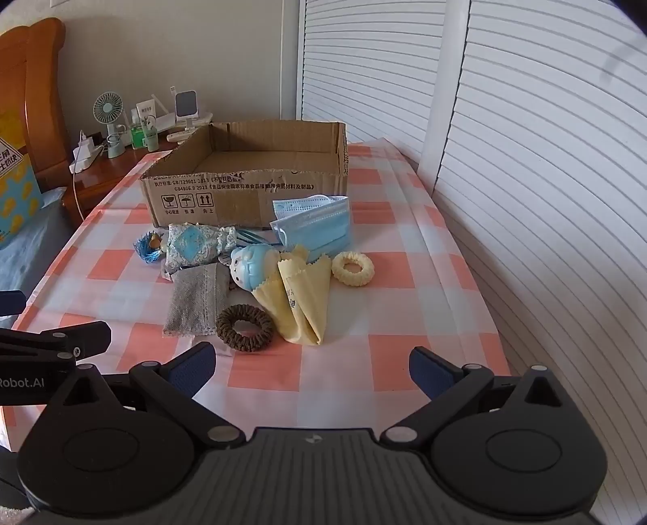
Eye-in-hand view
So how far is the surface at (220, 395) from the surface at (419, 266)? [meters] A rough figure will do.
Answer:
0.24
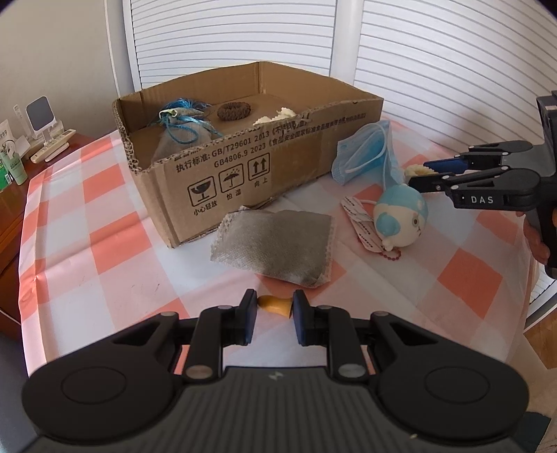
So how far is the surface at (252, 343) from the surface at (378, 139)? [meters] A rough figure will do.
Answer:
0.22
